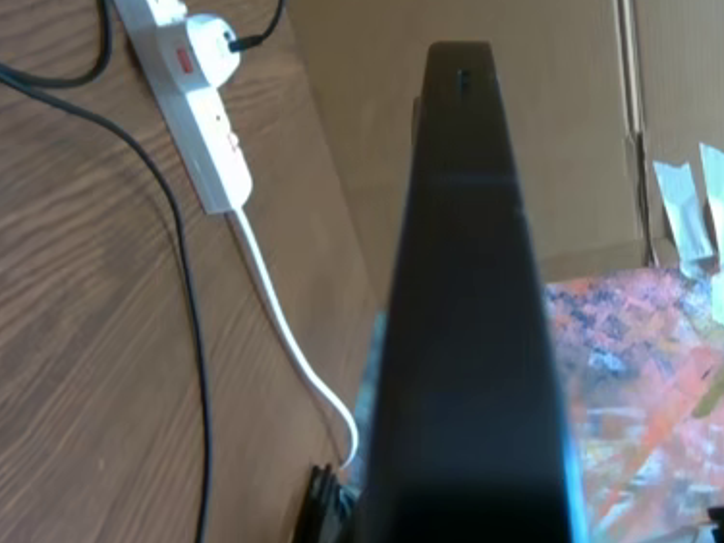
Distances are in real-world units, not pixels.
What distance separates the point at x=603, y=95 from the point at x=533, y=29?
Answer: 13.5cm
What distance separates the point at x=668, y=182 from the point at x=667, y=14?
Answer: 24.2cm
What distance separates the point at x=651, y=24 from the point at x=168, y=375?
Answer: 72.7cm
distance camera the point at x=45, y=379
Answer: 35.2cm
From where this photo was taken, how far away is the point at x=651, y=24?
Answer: 77.7cm
